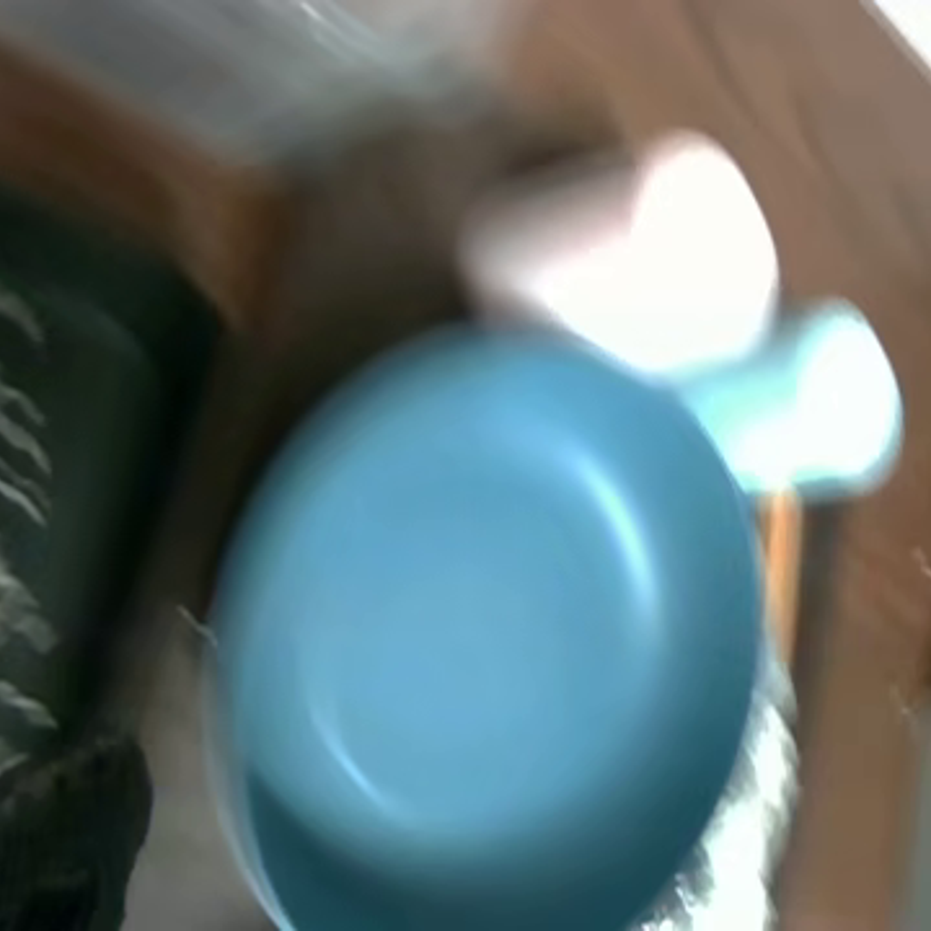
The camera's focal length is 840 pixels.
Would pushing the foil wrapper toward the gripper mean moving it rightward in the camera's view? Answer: No.
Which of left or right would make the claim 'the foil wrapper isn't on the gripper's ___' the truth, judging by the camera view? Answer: Left.
